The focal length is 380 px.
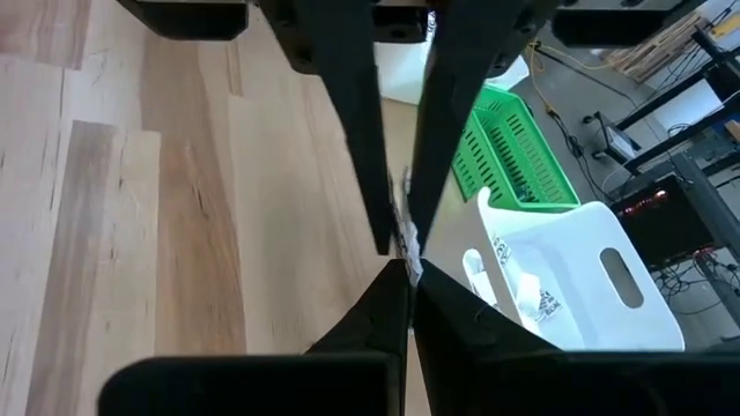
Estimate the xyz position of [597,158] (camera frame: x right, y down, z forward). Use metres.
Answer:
(1.772, -0.397, 3.009)

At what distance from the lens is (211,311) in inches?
7.97

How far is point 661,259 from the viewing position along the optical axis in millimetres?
2237

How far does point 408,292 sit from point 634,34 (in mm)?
121

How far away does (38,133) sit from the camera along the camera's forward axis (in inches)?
7.93

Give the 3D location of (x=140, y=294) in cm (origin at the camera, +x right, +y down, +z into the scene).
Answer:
(-12.1, 4.4, 18.9)

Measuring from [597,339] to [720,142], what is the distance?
319.5 centimetres

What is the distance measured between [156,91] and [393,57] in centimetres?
20.3

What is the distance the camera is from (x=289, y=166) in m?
0.282

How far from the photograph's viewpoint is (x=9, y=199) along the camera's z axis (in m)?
0.180

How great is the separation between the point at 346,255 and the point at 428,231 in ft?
0.549

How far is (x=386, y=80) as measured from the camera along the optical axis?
37.1 centimetres

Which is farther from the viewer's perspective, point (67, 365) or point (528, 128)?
point (528, 128)

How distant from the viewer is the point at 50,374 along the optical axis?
0.515 ft

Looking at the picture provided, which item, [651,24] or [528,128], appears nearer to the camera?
[651,24]

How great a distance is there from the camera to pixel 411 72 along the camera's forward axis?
0.362 m

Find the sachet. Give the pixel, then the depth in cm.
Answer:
(406,240), 10.1 cm
